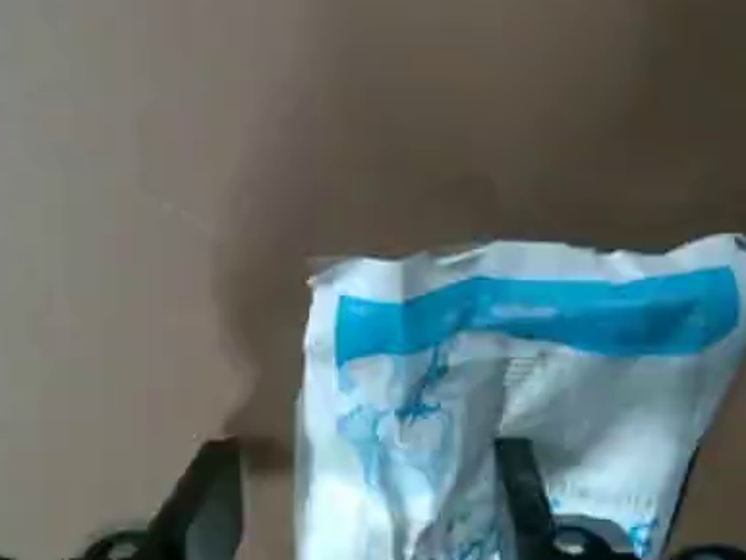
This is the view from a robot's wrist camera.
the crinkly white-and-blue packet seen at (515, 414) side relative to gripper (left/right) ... right
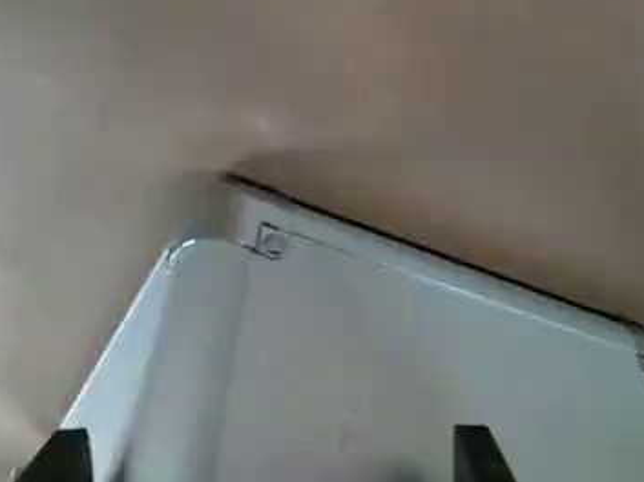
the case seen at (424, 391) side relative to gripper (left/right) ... right
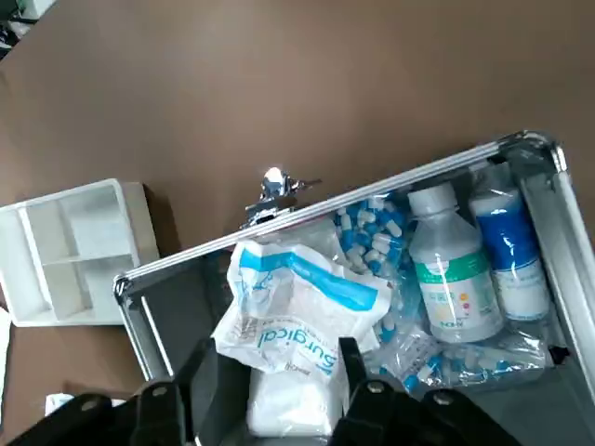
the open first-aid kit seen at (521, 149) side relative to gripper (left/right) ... right
